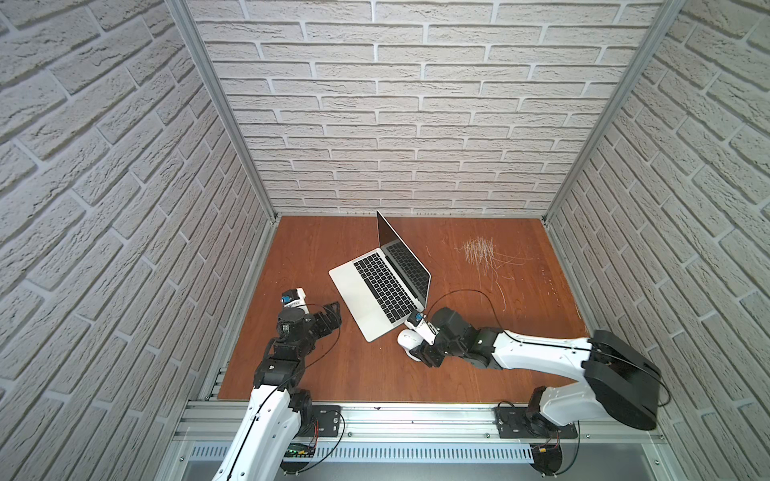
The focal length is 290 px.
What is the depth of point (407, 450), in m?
0.721
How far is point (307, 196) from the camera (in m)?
1.202
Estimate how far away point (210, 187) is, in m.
0.856
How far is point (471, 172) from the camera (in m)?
1.109
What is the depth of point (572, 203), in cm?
112.2
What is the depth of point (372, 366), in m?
0.854
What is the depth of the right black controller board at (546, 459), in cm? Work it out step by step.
True size ≈ 7.4 cm
Endpoints: (531, 459), (562, 459)
Size in pixels = 562 − 531 = 31 px
Depth = focal length × true size / size in pixels = 290 × 7.4 / 31 = 69.2 cm
